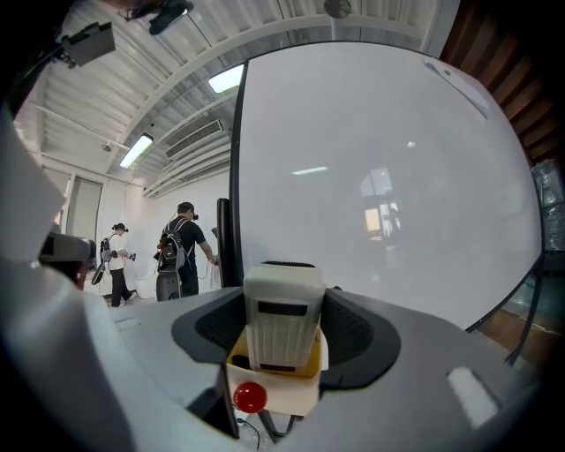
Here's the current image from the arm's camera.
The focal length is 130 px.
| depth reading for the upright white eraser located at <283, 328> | 3 inches. |
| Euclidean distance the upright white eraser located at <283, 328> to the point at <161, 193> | 161 inches. |
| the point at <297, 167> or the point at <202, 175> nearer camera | The point at <297, 167>. |
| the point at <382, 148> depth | 7 inches. |
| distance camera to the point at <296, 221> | 7 inches. |
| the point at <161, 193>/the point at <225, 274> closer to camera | The point at <225, 274>. |
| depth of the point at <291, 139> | 8 inches. |
